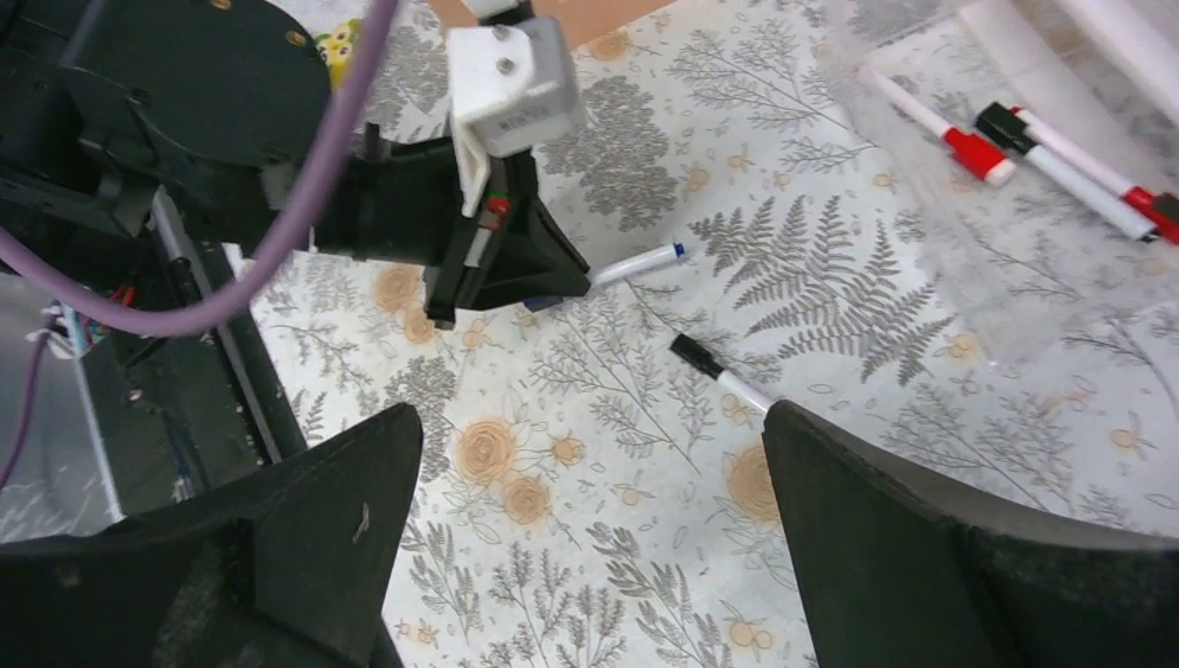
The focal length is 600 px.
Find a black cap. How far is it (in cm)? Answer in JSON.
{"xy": [1000, 125], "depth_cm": 32.1}
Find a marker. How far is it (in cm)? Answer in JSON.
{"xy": [690, 351], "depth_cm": 34.5}
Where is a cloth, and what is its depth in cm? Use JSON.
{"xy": [595, 557], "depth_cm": 33.6}
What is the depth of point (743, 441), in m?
0.332
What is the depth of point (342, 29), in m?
0.526
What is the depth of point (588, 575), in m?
0.334
